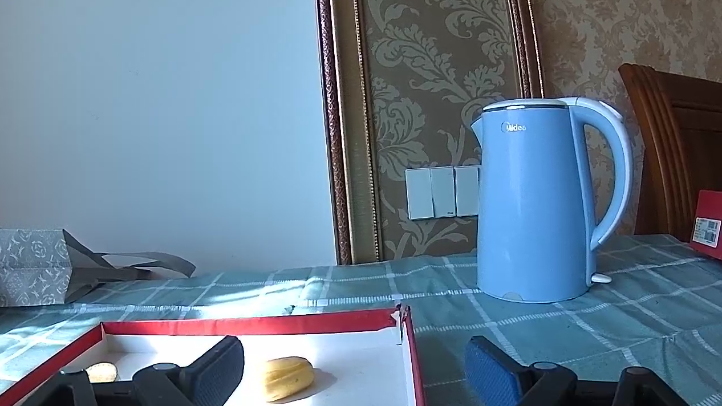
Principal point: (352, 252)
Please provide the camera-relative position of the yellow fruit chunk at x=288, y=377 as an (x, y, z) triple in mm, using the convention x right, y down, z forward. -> [-50, 101, 303]
